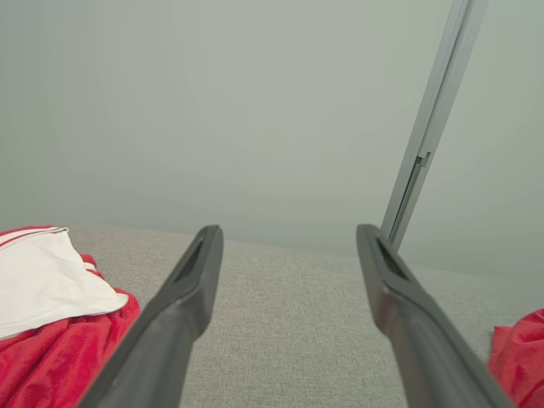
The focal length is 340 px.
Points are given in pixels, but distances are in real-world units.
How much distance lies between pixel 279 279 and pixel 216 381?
0.158m

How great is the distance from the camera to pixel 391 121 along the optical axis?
2.240 feet

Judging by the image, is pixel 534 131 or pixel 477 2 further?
pixel 534 131

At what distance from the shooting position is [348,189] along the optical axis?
74.1 centimetres

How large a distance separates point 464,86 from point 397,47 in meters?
0.173

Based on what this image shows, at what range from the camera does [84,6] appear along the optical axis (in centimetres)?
59.4

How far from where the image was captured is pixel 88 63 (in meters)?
0.633

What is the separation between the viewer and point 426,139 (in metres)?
0.705

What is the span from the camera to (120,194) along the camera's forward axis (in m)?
0.740

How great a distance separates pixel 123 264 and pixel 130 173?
0.379 meters

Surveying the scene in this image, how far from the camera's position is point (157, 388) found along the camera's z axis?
0.208 ft

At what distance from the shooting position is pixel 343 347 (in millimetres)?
307

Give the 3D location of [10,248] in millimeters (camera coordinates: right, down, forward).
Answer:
(-218, 37, 294)

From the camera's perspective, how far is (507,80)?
25.69 inches

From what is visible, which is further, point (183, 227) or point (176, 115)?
point (183, 227)

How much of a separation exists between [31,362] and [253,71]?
0.564 metres

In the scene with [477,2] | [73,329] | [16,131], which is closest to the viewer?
[73,329]

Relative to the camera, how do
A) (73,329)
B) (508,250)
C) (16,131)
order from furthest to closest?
1. (508,250)
2. (16,131)
3. (73,329)

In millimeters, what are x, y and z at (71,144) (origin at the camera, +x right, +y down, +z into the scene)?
(-401, -119, 695)

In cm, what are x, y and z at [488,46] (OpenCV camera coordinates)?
(43.6, -31.8, 62.9)

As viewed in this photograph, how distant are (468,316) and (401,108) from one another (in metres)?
0.439

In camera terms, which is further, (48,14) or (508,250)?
(508,250)

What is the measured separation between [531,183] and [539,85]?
8.87 inches
